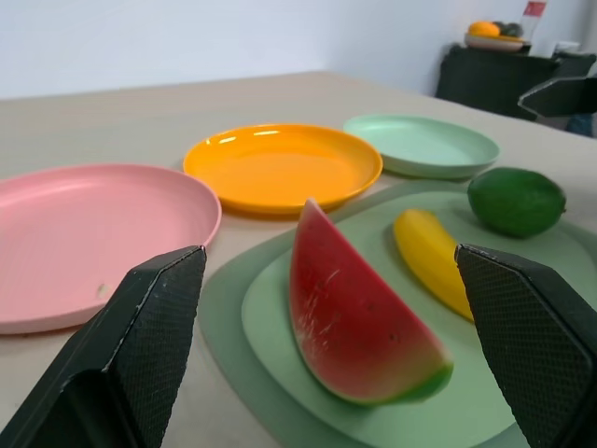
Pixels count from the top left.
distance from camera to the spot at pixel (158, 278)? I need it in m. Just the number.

0.073

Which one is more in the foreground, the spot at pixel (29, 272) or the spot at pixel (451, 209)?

spot at pixel (29, 272)

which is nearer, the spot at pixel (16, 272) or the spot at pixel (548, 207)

spot at pixel (16, 272)

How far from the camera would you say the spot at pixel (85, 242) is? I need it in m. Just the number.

0.266

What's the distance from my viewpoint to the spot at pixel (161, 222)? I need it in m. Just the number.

0.288

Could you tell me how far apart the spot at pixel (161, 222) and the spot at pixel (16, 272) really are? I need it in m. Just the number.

0.098

